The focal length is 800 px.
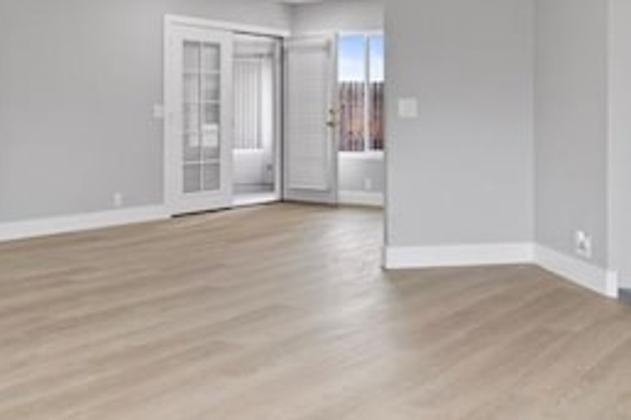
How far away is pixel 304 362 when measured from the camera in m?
3.63

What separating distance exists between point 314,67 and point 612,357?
681 cm

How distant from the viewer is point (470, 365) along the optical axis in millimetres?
3497

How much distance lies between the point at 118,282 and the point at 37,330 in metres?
1.18

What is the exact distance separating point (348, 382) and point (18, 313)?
2205 millimetres

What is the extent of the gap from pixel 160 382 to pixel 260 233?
4188 mm

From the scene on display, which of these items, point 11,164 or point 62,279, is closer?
point 62,279

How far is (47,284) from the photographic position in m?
5.46

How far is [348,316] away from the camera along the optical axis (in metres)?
4.41

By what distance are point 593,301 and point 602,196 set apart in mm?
615

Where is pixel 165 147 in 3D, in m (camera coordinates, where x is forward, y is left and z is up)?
(8.64, 1.53, 0.68)

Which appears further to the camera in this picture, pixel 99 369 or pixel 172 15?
pixel 172 15

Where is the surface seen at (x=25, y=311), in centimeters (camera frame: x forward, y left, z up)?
(476, 156, -53)

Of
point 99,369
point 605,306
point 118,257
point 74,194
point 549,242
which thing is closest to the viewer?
point 99,369

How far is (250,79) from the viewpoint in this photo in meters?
10.5

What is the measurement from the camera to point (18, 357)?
3871mm

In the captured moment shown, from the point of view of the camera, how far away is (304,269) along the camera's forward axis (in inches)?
227

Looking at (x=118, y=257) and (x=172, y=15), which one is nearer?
(x=118, y=257)

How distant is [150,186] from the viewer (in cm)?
855

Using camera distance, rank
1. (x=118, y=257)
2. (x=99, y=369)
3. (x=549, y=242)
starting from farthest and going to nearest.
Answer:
(x=118, y=257) → (x=549, y=242) → (x=99, y=369)

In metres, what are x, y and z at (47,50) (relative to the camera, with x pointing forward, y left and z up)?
(7.51, 2.38, 1.47)

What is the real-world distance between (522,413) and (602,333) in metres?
1.17

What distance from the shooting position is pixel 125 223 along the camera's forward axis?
27.2 feet
